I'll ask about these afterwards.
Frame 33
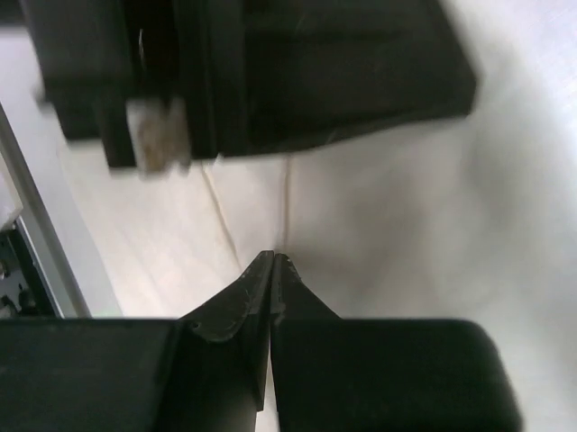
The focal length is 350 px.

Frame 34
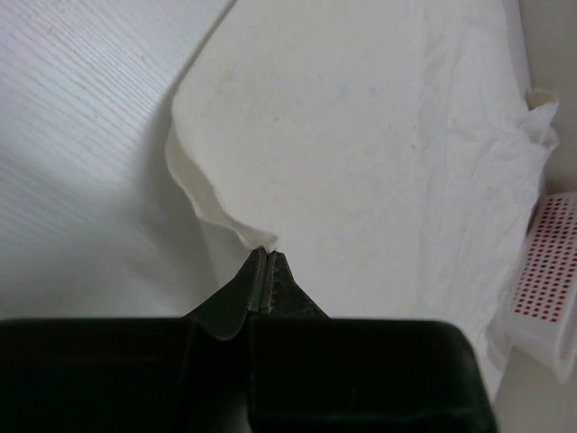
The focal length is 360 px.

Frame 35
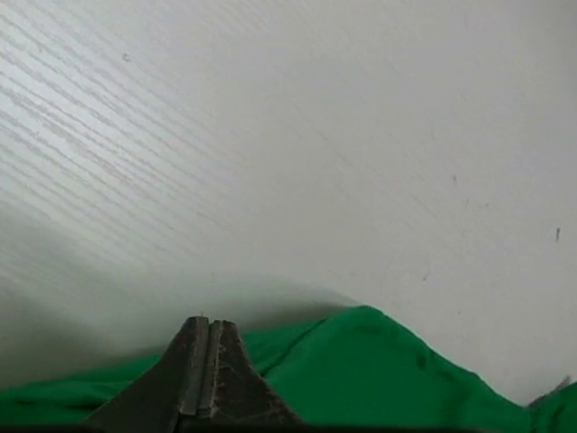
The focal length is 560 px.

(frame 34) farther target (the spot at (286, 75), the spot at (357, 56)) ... spot at (357, 56)
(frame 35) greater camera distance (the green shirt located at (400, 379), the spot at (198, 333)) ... green shirt located at (400, 379)
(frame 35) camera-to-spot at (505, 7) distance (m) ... 0.352
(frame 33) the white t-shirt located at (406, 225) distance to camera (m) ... 0.128
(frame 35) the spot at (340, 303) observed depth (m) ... 0.292
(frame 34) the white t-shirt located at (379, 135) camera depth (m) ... 0.315
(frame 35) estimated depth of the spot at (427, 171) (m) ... 0.324
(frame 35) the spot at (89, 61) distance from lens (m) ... 0.204
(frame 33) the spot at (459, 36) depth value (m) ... 0.107
